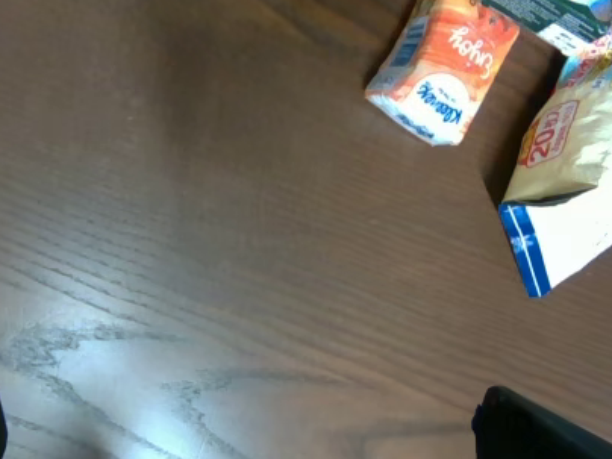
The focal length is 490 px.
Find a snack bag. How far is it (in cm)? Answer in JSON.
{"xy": [429, 88], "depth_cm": 24.7}
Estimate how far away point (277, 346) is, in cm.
29.3
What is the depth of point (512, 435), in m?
0.083
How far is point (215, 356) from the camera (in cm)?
28.9
